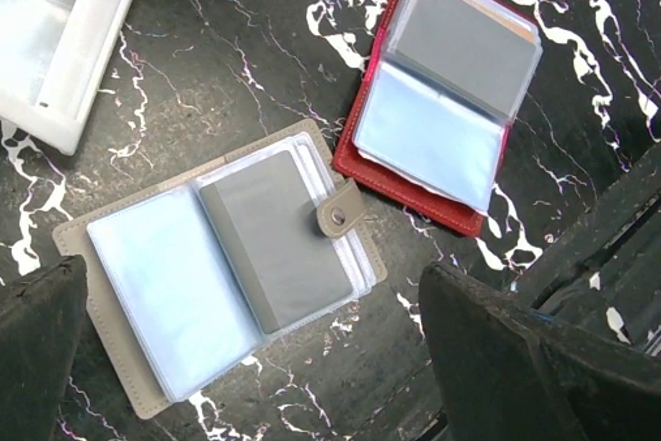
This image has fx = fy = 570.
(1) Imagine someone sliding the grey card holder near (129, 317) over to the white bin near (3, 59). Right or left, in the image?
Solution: Left
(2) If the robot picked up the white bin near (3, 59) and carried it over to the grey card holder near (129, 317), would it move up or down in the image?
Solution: Down
